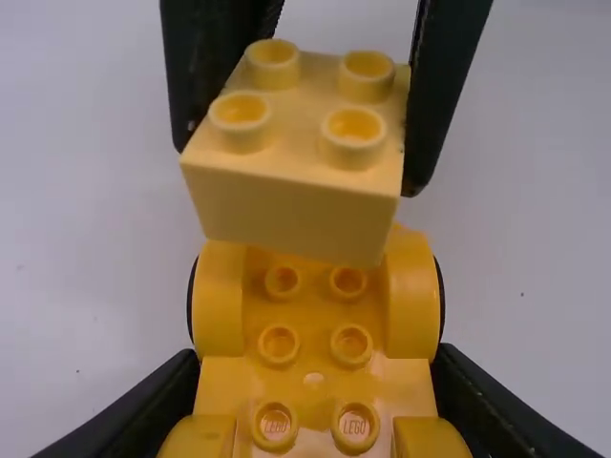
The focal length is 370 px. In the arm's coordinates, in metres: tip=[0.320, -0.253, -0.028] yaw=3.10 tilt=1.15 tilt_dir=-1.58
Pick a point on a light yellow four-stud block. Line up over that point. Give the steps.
Light yellow four-stud block: at (296, 190)
Going straight down, the gripper lands at: (315, 367)
Error right in the image ≈ 0.001 m
Error up in the image ≈ 0.005 m
Image right, in the arm's axes = (cos(yaw), sin(yaw)) = (cos(3.10), sin(3.10)) = (-0.999, 0.042)
Image up, in the arm's axes = (-sin(yaw), cos(yaw)) = (-0.042, -0.999)
Move = error right × image right + error up × image up = 0.001 × (-0.999, 0.042) + 0.005 × (-0.042, -0.999) = (-0.001, -0.005) m
New position = tip + move = (0.320, -0.253) + (-0.001, -0.005) = (0.319, -0.258) m
Length of the move = √((-0.001)² + (-0.005)²) = 0.005 m
Already lined up (within 0.02 m)? 0.005 < 0.02, so yes
